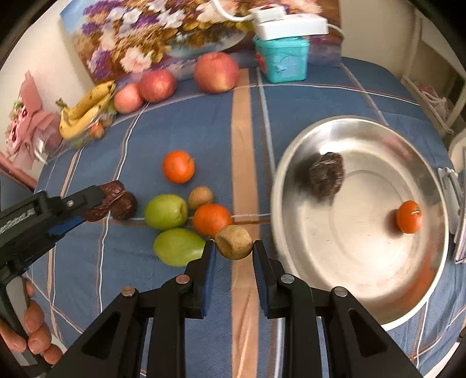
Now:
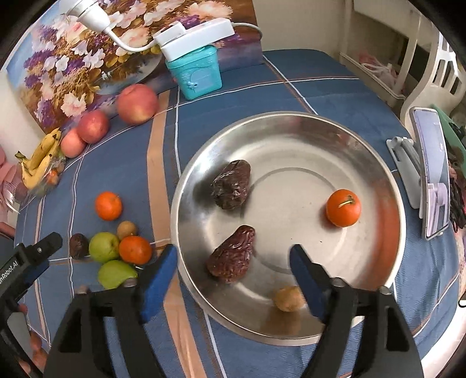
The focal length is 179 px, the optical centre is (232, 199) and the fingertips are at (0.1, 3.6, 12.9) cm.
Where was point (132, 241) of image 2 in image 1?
[215, 210]
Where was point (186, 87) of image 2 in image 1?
[273, 70]
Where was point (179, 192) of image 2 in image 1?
[283, 168]
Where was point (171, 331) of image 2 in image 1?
[233, 316]
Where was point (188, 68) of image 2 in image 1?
[280, 52]
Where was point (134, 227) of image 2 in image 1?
[212, 195]
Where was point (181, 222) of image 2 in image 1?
[283, 197]
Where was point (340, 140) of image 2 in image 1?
[411, 159]
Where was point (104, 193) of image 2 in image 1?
[178, 153]
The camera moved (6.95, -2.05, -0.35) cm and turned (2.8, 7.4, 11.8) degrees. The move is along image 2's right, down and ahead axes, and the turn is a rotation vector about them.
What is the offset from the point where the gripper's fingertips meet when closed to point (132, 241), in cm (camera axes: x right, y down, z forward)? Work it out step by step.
Same point in image 1: (215, 210)
Lens distortion: too large to triangulate
Estimated depth ~ 15.8 cm
Right of the camera ~ -10.0 cm
Down from the camera ~ 4.2 cm
Offset = (right, down, depth) - fingertips = (-10.0, 4.2, 15.8) - (0.1, 3.6, 12.9) = (-10.1, 0.6, 2.9) cm
Would the fingertips close on that exact spot? no
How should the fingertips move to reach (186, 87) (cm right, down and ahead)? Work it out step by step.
Same point in image 1: (273, 70)
Lens distortion: too large to triangulate
Estimated depth ~ 24.5 cm
Right of the camera ~ -7.5 cm
Down from the camera ~ -18.5 cm
Offset = (right, down, depth) - fingertips = (-7.5, -18.5, 24.5) - (0.1, 3.6, 12.9) = (-7.6, -22.1, 11.6) cm
Would the fingertips close on that exact spot? no
